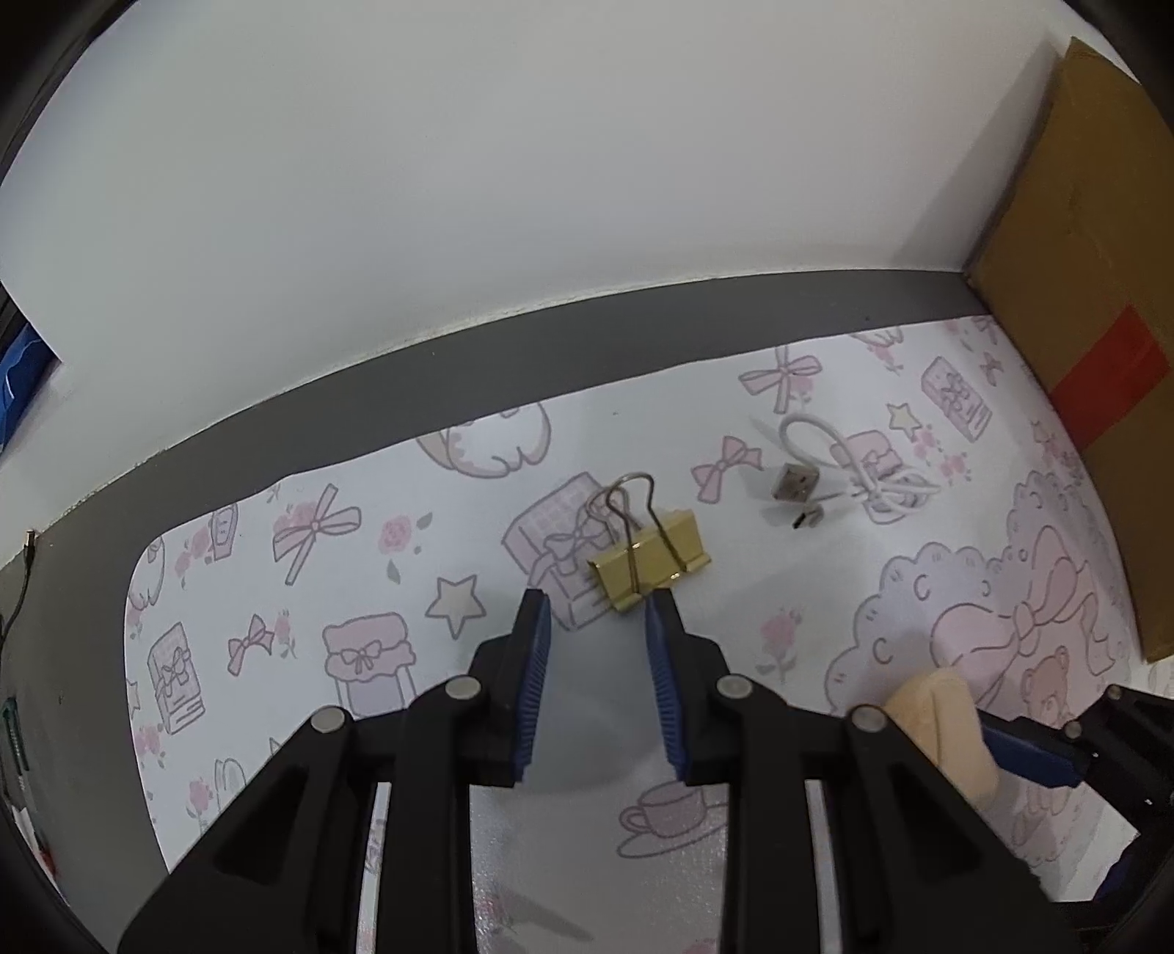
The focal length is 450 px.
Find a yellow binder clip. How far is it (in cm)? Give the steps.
Position in the image: (654, 555)
Edges: (589, 563), (683, 510)
Span in the image = sqrt((683 - 589)**2 + (563 - 510)**2) = 108 px
Physical span ~ 3.6 cm
Distance from the camera = focal length * physical span / span in the image = 450 * 3.6 / 108 = 15.0 cm
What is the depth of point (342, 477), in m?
0.163
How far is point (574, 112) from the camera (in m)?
0.117
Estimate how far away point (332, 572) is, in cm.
15.1
